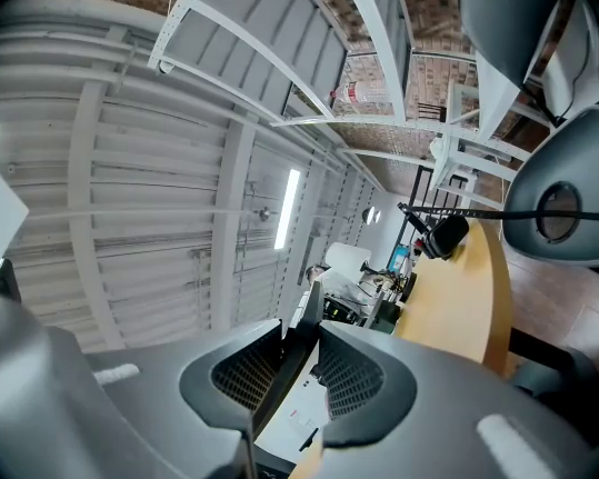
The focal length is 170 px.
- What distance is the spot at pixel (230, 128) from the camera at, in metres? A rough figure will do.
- 1.87 metres
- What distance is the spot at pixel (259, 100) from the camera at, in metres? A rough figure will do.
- 0.95 metres
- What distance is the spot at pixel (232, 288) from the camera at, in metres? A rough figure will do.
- 2.96 metres
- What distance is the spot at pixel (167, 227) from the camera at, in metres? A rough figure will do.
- 1.77 metres
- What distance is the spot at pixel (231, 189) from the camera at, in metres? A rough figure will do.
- 1.94 metres
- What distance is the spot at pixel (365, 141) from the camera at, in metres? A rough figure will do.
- 2.64 metres
